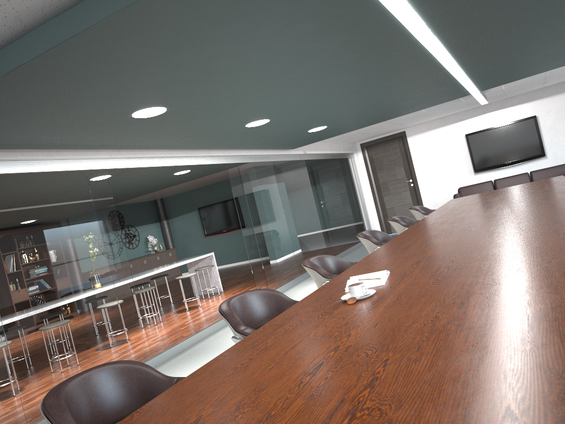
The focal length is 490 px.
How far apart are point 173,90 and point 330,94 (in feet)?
5.68

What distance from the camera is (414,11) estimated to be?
2.73 metres

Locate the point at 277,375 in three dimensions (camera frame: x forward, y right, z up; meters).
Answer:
(1.30, -0.01, -0.43)

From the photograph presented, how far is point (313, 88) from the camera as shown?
4012mm

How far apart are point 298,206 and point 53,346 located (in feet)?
15.8

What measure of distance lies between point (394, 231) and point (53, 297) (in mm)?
8327

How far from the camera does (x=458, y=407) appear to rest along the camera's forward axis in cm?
89

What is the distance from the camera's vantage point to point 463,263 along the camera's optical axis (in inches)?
86.2

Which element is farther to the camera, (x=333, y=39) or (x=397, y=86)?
(x=397, y=86)

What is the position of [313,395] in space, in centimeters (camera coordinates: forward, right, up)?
(111, 7, -41)

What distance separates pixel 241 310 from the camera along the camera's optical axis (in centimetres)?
246

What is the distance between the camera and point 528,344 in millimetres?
1096

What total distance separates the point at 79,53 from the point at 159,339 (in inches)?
164

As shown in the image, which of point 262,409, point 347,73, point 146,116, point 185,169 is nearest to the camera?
point 262,409

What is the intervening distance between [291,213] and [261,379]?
20.8 ft

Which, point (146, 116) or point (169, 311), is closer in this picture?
point (146, 116)

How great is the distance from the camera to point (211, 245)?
1311 cm

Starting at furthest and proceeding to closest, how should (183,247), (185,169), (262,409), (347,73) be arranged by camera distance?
(183,247) → (185,169) → (347,73) → (262,409)

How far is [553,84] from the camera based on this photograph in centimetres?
912

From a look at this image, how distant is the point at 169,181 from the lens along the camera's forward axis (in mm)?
8208

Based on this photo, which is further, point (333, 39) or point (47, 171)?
point (47, 171)

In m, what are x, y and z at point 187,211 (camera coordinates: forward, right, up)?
(13.34, -2.59, 0.01)

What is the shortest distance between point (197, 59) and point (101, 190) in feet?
7.21
